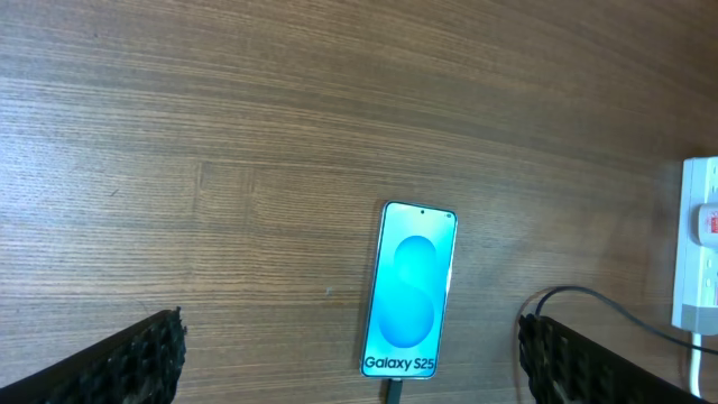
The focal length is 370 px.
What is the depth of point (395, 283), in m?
0.30
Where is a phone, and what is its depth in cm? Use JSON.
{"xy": [417, 229], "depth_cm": 30.9}
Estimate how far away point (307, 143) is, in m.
0.29
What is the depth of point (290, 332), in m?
0.28
